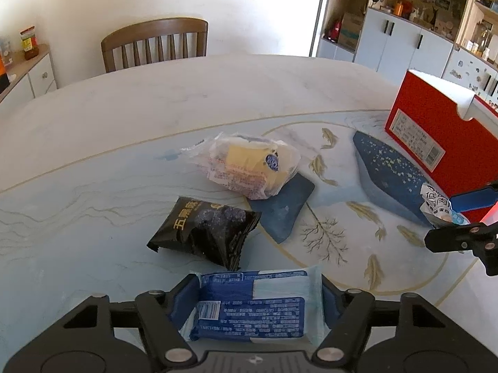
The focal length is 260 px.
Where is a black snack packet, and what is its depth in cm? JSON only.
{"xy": [212, 232], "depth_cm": 16.7}
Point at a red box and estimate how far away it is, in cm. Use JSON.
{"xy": [461, 143], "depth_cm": 23.4}
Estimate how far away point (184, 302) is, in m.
0.11
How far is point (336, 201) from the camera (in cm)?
24.1
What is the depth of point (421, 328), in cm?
6.1
